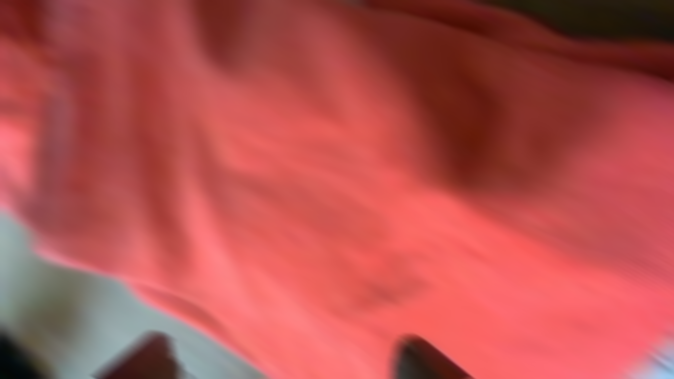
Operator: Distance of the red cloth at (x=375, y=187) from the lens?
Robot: 0.139 meters.
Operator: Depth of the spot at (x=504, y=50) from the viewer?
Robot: 0.121 meters.
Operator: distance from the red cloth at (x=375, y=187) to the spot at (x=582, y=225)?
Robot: 0.052 meters.
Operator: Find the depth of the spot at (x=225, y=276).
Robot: 0.192 meters.
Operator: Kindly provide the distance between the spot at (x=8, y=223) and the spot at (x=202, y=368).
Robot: 0.218 meters.
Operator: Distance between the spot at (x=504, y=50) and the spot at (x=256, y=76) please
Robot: 0.069 meters.
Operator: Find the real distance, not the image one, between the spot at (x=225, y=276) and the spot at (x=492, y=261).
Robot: 0.110 meters.
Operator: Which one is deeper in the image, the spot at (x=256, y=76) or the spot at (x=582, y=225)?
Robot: The spot at (x=256, y=76).
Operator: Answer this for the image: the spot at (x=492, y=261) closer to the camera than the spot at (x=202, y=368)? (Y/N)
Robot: Y.
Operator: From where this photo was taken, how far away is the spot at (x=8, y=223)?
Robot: 0.354 meters.
